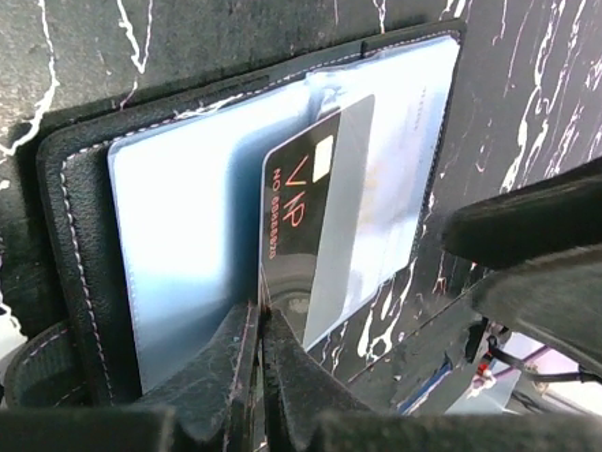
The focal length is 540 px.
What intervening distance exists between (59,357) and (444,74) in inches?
5.92

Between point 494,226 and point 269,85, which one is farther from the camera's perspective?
point 494,226

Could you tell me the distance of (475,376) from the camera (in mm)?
499

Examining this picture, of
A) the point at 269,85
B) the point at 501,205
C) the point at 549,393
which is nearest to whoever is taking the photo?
the point at 269,85

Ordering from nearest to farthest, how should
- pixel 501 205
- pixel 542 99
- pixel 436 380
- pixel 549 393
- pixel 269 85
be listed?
pixel 269 85 → pixel 501 205 → pixel 542 99 → pixel 436 380 → pixel 549 393

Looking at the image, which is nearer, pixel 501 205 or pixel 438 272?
pixel 501 205

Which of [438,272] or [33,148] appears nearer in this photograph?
[33,148]

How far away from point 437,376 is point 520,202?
24.4cm

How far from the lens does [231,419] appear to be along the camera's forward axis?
0.07 metres

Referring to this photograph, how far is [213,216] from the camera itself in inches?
4.77

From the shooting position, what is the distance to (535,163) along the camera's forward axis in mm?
380

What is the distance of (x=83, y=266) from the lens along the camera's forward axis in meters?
0.10

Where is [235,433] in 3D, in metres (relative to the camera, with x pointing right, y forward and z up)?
(-0.008, 0.067, -0.027)

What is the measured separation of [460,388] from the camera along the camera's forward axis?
0.47m

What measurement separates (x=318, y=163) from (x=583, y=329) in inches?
3.51

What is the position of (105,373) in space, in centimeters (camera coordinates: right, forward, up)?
(-4.4, 11.6, -3.3)

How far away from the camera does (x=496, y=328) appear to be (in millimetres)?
450

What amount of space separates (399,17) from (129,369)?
5.18 inches

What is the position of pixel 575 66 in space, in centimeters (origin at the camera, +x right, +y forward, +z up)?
(18.1, 36.8, 10.5)

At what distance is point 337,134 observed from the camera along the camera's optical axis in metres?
0.14

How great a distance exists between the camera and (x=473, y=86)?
0.789 ft

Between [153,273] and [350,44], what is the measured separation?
0.282 ft

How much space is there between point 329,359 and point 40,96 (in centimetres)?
16.8
